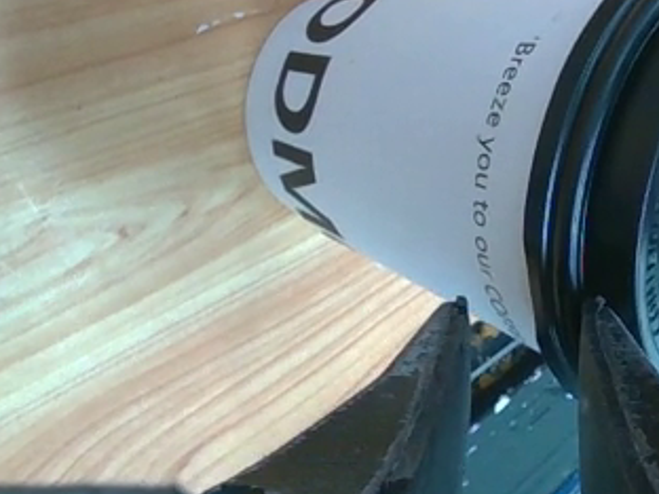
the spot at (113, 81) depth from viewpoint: 205 mm
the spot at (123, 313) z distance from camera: 221 mm
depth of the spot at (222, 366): 241 mm
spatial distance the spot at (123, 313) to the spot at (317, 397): 67 mm
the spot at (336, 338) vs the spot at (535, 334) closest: the spot at (535, 334)
